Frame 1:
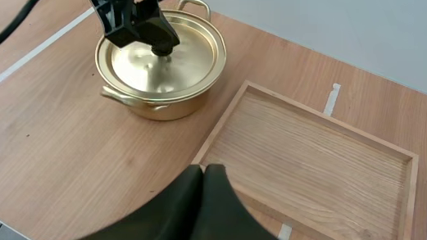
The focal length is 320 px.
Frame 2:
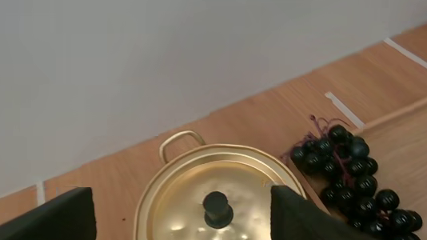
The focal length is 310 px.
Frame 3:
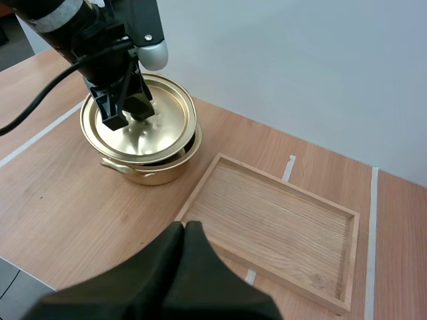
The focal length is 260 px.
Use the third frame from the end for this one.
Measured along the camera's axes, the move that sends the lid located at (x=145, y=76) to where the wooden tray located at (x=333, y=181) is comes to 0.233 m to the right, 0.132 m down and 0.010 m forward.
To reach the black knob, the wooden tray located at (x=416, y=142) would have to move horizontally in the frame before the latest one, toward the left.
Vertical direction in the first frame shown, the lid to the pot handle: up.
